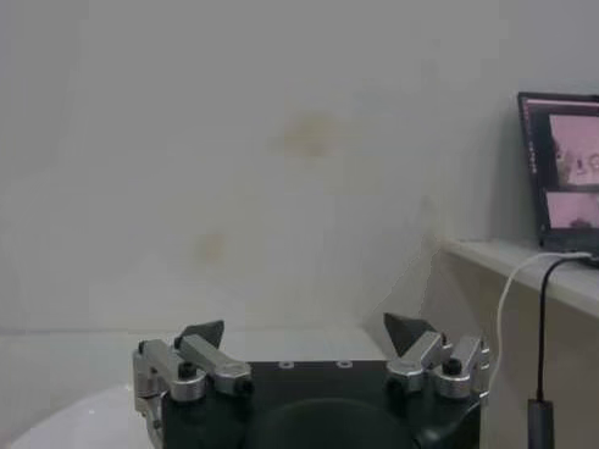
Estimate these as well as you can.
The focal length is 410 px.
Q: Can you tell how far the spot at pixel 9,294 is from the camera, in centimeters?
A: 59.1
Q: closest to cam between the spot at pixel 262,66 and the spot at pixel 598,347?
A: spot at pixel 262,66
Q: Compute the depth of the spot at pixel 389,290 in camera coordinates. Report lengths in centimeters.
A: 68.5
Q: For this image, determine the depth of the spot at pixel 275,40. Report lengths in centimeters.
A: 58.7
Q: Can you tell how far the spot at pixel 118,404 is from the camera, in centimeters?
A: 41.2
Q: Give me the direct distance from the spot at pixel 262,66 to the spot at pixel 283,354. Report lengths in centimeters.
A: 41.8
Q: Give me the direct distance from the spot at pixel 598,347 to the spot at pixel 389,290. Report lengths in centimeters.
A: 39.1
